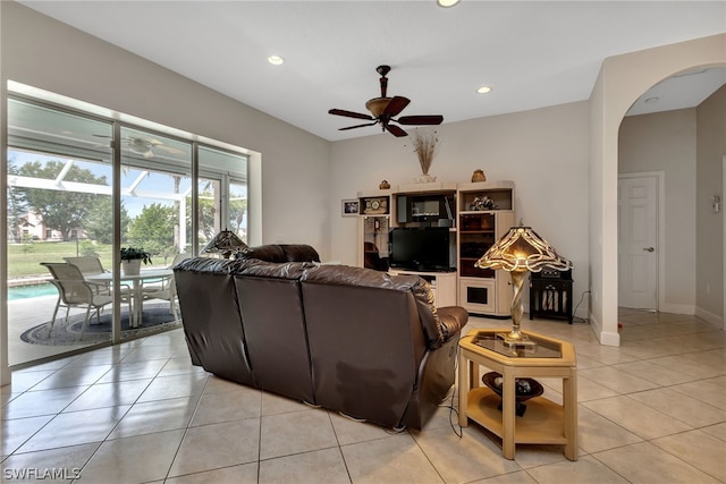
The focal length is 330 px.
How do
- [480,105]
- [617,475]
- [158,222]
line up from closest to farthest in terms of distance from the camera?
[617,475] → [158,222] → [480,105]

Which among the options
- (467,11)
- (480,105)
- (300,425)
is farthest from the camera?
(480,105)

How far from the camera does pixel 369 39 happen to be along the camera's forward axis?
122 inches

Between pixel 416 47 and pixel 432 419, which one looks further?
pixel 416 47

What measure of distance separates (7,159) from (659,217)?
25.4 feet

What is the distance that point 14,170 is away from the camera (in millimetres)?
2848

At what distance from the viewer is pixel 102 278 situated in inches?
136

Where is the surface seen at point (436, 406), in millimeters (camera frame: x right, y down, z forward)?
(486, 1092, 2174)

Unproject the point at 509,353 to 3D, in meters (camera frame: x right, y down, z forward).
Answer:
(0.80, 0.61, 1.79)

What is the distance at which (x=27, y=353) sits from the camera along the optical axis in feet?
9.61

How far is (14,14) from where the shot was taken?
2631 mm

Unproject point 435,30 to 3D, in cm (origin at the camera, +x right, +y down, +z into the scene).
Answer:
(66, -193, 298)

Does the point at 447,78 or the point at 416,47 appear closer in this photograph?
the point at 416,47

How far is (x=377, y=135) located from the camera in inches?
244

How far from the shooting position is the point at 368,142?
247 inches

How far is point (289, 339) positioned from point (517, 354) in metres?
1.38

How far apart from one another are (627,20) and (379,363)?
3571 millimetres

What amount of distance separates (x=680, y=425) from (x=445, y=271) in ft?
10.2

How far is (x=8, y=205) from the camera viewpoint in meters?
2.79

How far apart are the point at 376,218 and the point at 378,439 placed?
4.38 meters

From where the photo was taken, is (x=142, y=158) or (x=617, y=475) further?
(x=142, y=158)

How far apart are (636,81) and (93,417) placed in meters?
5.47

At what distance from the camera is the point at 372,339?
1.85 m
